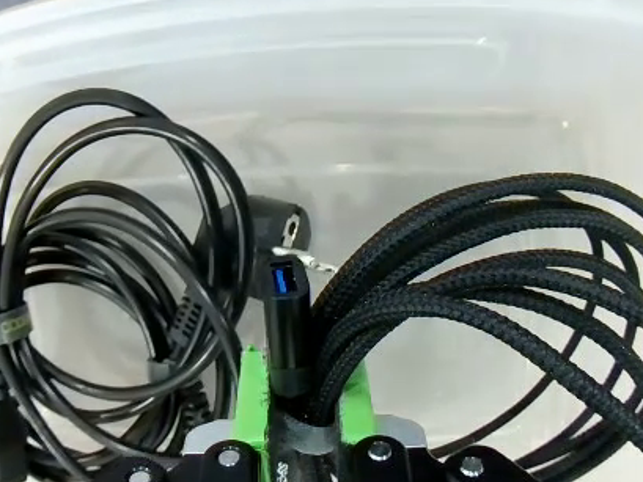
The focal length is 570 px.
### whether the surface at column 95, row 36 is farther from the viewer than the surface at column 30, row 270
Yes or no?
no

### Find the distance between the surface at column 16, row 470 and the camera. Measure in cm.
21.5

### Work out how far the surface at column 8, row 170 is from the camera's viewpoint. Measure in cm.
18.6

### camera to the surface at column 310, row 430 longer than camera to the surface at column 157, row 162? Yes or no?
no

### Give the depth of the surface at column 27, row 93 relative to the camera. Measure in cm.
17.7

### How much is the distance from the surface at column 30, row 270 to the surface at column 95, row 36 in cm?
13.3

